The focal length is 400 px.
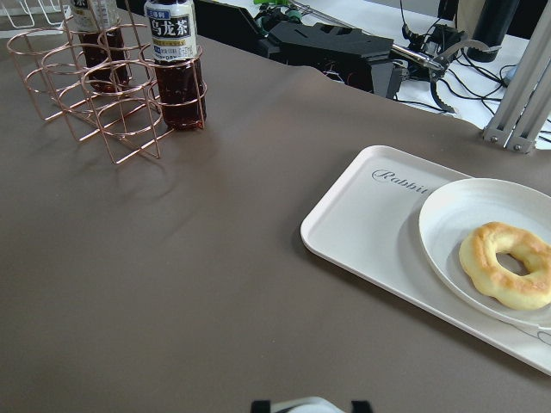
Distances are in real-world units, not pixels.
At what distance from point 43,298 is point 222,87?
44.6cm

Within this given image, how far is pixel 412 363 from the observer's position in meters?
0.363

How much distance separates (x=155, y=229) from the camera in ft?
1.548

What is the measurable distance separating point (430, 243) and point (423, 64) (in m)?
0.560

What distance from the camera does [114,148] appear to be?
579 millimetres

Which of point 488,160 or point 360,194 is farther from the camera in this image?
point 488,160

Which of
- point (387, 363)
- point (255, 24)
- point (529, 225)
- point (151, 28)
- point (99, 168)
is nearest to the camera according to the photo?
point (387, 363)

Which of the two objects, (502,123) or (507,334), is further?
(502,123)

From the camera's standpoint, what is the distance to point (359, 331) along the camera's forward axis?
0.385 meters

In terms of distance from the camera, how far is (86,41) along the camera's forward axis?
0.608 metres

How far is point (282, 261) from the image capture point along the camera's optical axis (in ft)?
1.446

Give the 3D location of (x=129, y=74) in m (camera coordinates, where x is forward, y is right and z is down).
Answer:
(0.704, -0.260, -0.232)

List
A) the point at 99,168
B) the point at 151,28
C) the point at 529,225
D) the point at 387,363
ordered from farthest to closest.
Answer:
the point at 99,168 → the point at 151,28 → the point at 529,225 → the point at 387,363

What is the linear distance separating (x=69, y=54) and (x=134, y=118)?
0.930ft

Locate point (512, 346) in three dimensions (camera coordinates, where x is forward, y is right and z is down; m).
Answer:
(0.373, 0.222, 0.133)

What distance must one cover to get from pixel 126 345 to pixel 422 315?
288 millimetres

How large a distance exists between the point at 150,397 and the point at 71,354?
89 mm

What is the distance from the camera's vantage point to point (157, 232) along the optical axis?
0.469 m

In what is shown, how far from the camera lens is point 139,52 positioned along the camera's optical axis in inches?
29.58

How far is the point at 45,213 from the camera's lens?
0.488m

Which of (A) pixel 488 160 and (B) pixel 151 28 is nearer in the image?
(B) pixel 151 28

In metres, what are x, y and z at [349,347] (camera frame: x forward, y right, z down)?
(0.374, 0.068, 0.133)

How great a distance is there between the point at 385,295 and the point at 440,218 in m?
0.131
